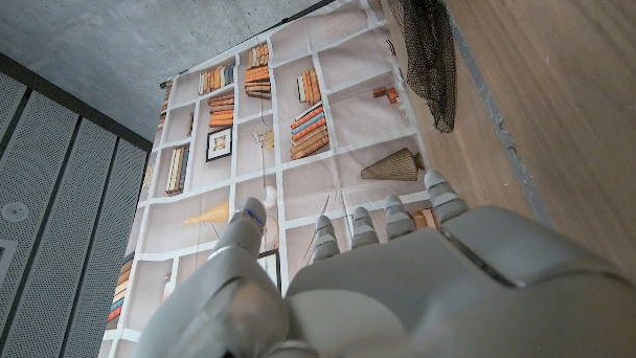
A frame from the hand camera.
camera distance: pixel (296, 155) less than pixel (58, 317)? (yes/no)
Yes.
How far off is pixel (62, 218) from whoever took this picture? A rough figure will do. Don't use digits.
Forty inches.
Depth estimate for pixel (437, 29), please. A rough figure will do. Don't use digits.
Thirteen inches.
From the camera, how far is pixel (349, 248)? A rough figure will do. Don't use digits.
Nineteen inches.
